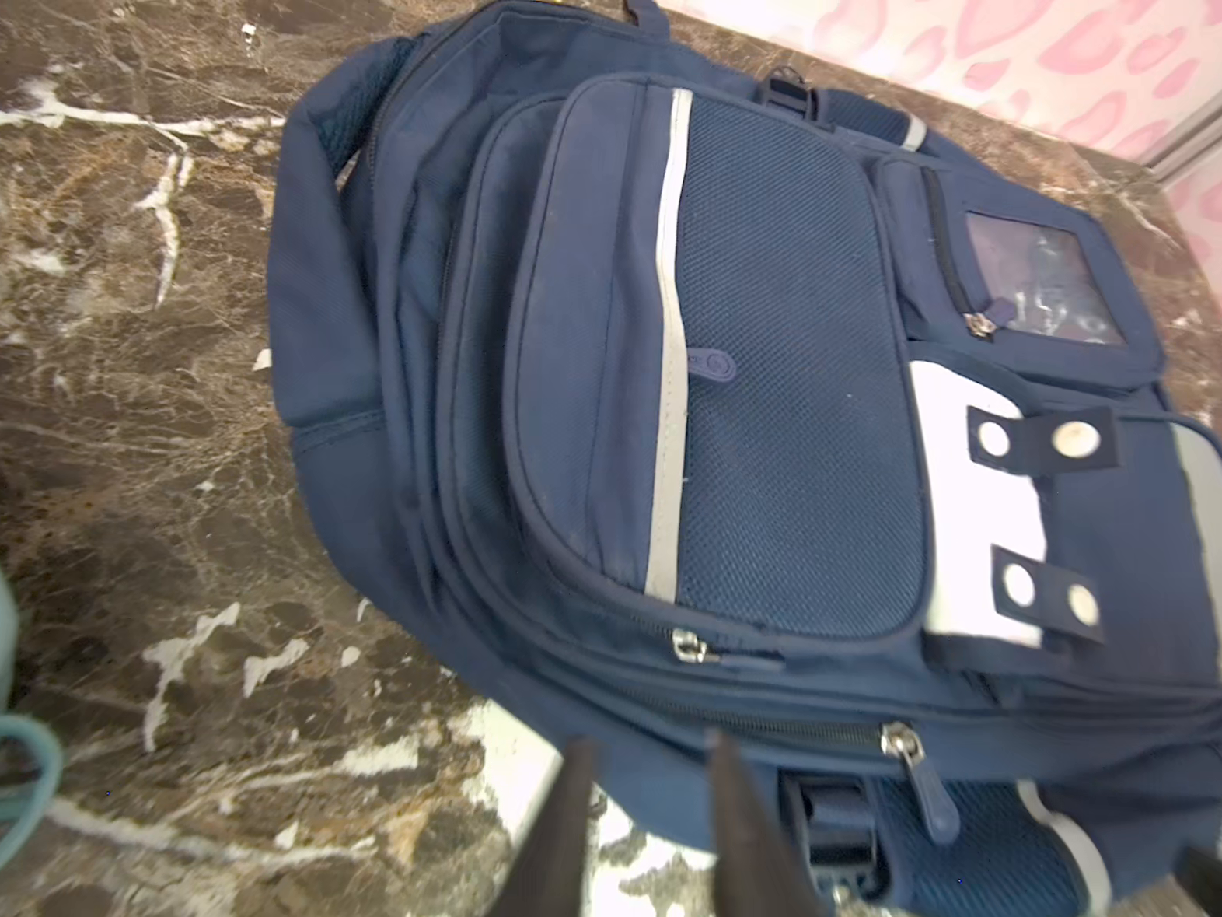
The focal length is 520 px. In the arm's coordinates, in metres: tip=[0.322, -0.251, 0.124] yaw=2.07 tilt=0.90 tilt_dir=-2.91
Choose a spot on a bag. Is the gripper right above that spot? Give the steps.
Bag: pixel (746, 452)
Spot straight below the gripper: (543, 732)
Offset right in the picture ≈ 0.054 m
Offset up in the picture ≈ 0.085 m
Picture right, in the arm's axes = (cos(yaw), sin(yaw)) = (cos(2.07), sin(2.07)) = (-0.479, 0.878)
Picture up, in the arm's axes = (-sin(yaw), cos(yaw)) = (-0.878, -0.479)
Move = offset right * picture right + offset up * picture up = 0.054 * (-0.479, 0.878) + 0.085 * (-0.878, -0.479) = (-0.100, 0.007) m
Goal = tip + move = (0.322, -0.251) + (-0.100, 0.007) = (0.222, -0.244) m
Distance to move = sqrt((-0.100)^2 + 0.007^2) = 0.100 m
Lined up (within 0.02 m)? 0.100 >= 0.02, so no
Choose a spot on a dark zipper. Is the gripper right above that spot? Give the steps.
Dark zipper: pixel (979, 325)
Spot straight below the gripper: (543, 732)
Offset right in the picture ≈ 0.180 m
Offset up in the picture ≈ 0.161 m
Picture right, in the arm's axes = (cos(yaw), sin(yaw)) = (cos(2.07), sin(2.07)) = (-0.479, 0.878)
Picture up, in the arm's axes = (-sin(yaw), cos(yaw)) = (-0.878, -0.479)
Move = offset right * picture right + offset up * picture up = 0.180 * (-0.479, 0.878) + 0.161 * (-0.878, -0.479) = (-0.228, 0.081) m
Goal = tip + move = (0.322, -0.251) + (-0.228, 0.081) = (0.094, -0.170) m
Distance to move = sqrt((-0.228)^2 + 0.081^2) = 0.242 m
Lined up (within 0.02 m)? 0.242 >= 0.02, so no
